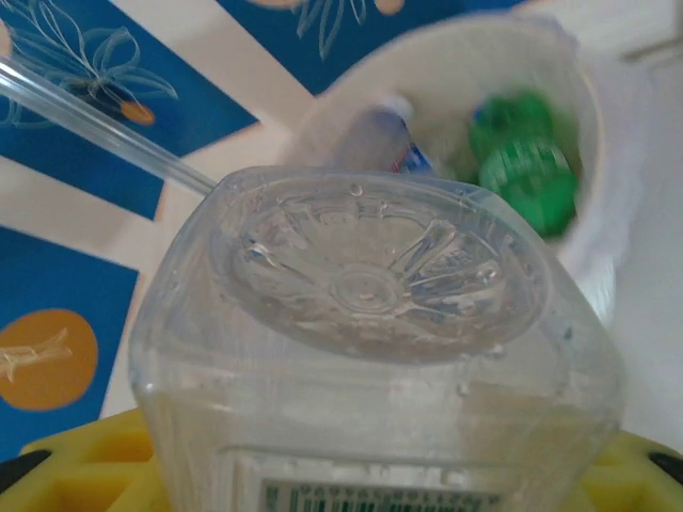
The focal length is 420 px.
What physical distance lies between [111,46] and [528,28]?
1.963 ft

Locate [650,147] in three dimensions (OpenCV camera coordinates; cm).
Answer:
(35.8, -12.5, 47.8)

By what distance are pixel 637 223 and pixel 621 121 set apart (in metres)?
0.309

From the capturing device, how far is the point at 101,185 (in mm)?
787

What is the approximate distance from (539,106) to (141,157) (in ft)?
2.525

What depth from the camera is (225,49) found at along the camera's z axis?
1.972 feet

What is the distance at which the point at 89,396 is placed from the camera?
0.722 m

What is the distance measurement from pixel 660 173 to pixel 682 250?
0.093 metres

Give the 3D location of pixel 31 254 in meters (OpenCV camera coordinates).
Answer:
(-0.505, -0.003, 0.681)

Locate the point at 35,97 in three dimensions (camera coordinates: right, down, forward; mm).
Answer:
(-511, -267, 699)

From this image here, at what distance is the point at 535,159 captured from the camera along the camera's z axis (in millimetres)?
282

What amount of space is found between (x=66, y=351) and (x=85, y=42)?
49.4cm

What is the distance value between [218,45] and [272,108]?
14.0cm

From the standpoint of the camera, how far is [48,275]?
0.696 metres

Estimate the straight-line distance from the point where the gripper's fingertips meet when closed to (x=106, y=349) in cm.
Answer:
80.0

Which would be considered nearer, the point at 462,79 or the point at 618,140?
the point at 618,140

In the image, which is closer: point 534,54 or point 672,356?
point 534,54

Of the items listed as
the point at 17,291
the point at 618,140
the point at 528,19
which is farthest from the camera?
the point at 17,291

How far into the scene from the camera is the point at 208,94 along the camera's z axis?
69.4cm

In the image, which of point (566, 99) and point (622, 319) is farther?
point (622, 319)

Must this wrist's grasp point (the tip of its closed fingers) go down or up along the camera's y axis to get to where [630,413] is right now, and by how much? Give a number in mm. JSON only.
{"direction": "down", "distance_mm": 120}

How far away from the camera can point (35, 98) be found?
2.295 feet

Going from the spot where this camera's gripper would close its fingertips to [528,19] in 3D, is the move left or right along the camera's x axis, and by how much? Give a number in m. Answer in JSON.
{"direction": "right", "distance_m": 0.123}

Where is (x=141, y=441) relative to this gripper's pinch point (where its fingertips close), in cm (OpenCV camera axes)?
(-3.5, -0.2, -2.4)

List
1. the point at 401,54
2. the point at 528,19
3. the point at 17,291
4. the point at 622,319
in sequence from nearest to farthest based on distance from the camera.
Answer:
the point at 528,19 < the point at 401,54 < the point at 622,319 < the point at 17,291

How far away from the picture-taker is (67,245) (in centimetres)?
72.7

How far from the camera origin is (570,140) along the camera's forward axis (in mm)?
296
